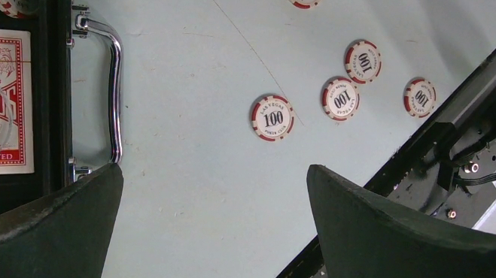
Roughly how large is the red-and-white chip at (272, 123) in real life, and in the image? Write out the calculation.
Physical span ≈ 4.0 cm
Edges: (272, 95), (272, 141)
Span in pixels = 141 − 95 = 46 px
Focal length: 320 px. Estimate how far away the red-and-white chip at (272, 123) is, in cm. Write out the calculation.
Depth = focal length × physical span ÷ span in pixels = 320 × 4.0 ÷ 46 = 27.8 cm
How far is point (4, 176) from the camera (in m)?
0.20
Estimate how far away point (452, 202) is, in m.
0.35
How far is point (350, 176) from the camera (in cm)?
31.7
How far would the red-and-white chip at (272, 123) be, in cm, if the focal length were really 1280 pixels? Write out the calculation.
Depth = focal length × physical span ÷ span in pixels = 1280 × 4.0 ÷ 46 = 111.3 cm
